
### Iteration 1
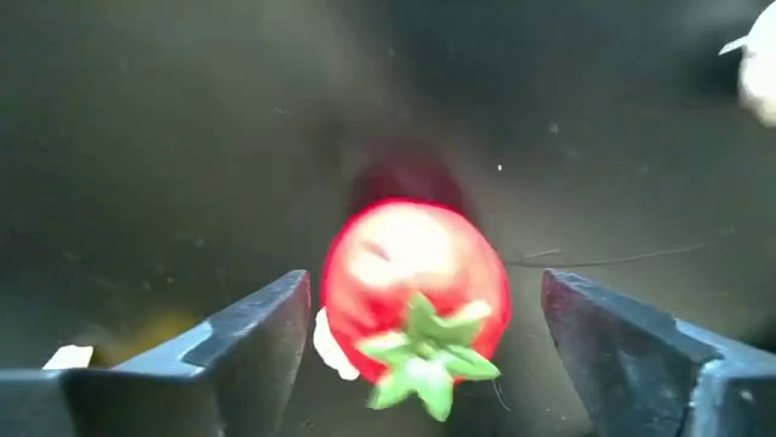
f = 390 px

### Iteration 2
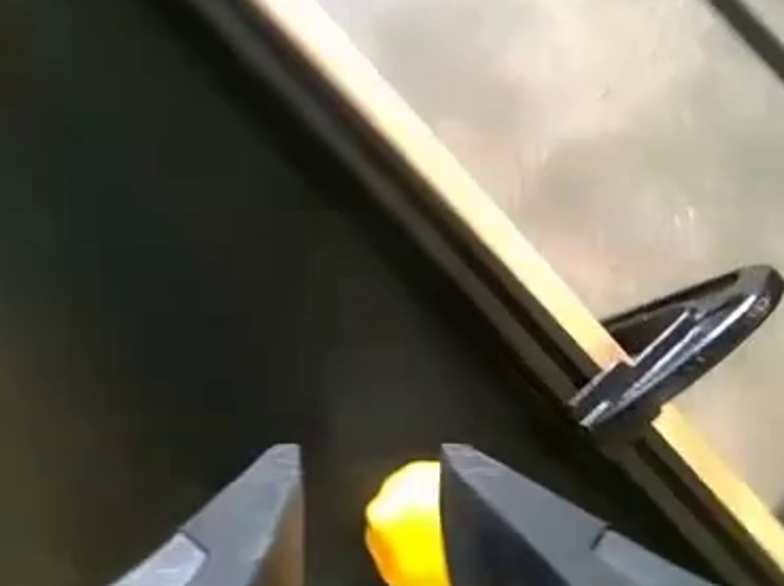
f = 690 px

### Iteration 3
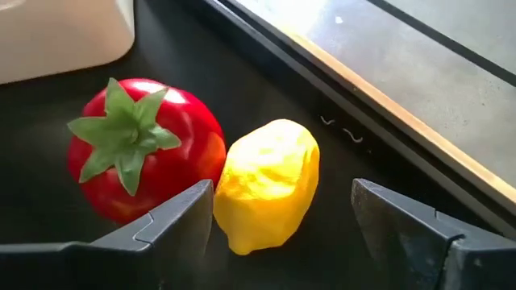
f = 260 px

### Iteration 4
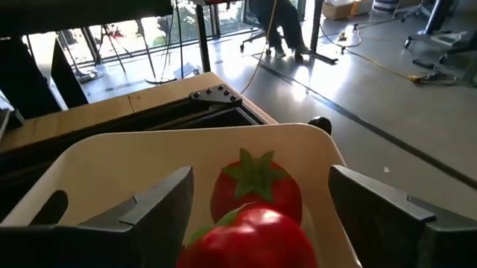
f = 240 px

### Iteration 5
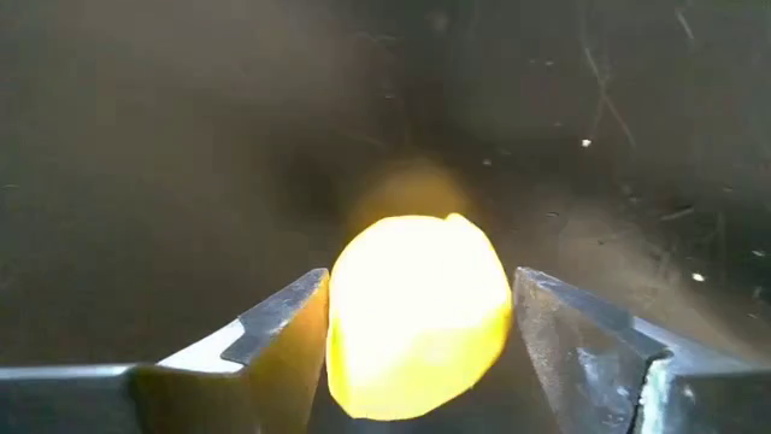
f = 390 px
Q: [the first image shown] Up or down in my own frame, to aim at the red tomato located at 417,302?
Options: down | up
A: down
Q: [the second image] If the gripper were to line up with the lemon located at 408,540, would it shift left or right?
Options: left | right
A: right
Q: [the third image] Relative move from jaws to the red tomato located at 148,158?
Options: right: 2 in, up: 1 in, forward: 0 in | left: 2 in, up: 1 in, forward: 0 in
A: left: 2 in, up: 1 in, forward: 0 in
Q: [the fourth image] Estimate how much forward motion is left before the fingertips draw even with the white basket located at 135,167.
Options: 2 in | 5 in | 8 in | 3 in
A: 3 in
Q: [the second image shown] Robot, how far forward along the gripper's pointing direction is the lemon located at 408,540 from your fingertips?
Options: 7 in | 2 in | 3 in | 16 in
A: 3 in
